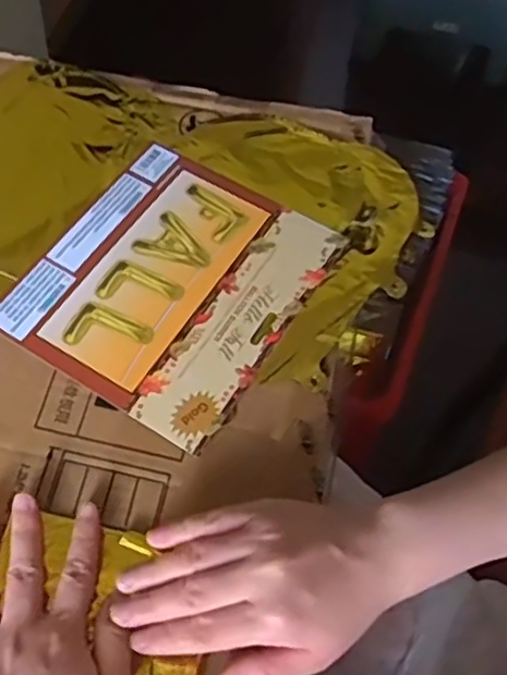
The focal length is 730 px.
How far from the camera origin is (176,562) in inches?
14.27

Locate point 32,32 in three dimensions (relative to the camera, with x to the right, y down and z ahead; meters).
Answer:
(-0.432, -0.594, 1.410)

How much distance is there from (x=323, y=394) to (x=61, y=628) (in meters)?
0.208

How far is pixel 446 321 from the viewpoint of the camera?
1907mm

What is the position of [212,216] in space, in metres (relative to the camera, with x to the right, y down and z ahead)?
(-0.030, -0.085, 0.515)

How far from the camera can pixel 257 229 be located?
51.3cm

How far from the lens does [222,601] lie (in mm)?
349

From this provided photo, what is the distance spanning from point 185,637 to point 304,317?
21.6 centimetres

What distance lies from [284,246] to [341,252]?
4.0 cm

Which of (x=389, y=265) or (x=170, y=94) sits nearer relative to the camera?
(x=389, y=265)

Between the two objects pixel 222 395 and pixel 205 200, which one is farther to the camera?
pixel 205 200

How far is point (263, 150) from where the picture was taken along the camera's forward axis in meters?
0.553

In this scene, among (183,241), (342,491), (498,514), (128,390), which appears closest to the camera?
(498,514)

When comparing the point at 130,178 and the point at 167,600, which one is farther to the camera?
the point at 130,178

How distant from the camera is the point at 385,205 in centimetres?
54.5

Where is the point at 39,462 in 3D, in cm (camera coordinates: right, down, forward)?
(-12.4, 7.3, 41.2)

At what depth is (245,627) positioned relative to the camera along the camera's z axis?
1.126ft

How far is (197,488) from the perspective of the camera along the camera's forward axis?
41.9cm

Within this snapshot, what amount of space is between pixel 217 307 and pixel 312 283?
0.067 meters

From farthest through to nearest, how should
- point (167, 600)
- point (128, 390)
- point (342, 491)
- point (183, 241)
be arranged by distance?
point (342, 491), point (183, 241), point (128, 390), point (167, 600)

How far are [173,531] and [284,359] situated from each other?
0.455 feet

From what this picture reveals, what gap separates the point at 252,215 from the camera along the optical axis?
1.699ft

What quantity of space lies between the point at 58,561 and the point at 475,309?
1607 mm
